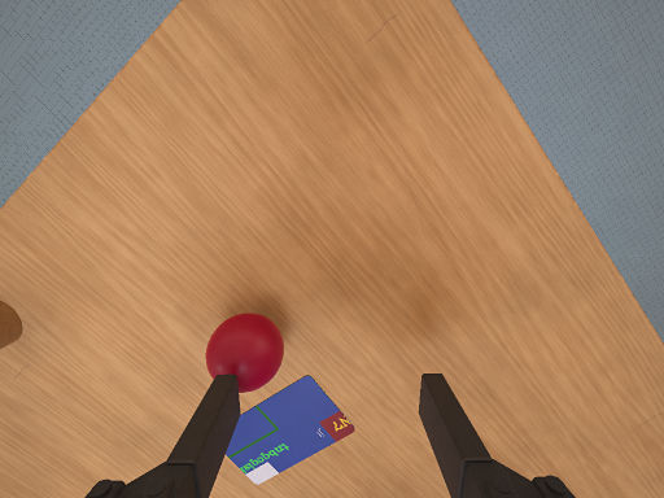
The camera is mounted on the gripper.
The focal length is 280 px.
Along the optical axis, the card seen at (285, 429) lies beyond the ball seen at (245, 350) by 0.055 m.
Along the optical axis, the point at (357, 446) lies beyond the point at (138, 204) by 0.041 m.
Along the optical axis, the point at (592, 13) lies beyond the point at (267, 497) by 0.597 m.
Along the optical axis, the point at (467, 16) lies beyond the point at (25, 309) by 0.638 m.
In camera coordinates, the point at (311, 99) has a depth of 0.136 m.
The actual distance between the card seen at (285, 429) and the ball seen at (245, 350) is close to 0.092 m.
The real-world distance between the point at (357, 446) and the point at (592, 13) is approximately 1.251 m.
